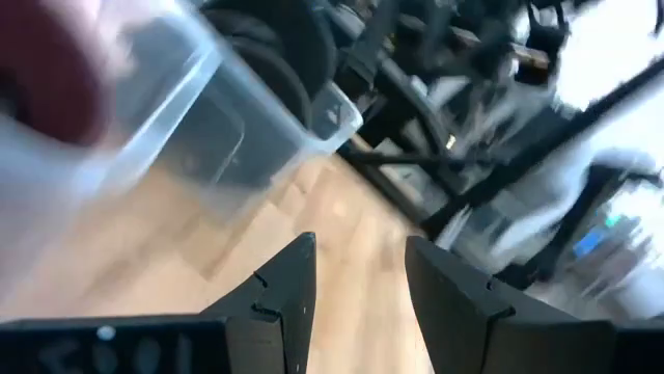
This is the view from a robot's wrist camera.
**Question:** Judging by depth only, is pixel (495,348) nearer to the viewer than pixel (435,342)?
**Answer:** yes

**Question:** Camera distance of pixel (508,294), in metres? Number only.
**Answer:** 0.069

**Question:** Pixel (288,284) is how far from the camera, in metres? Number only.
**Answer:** 0.070

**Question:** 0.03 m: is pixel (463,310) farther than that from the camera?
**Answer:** yes

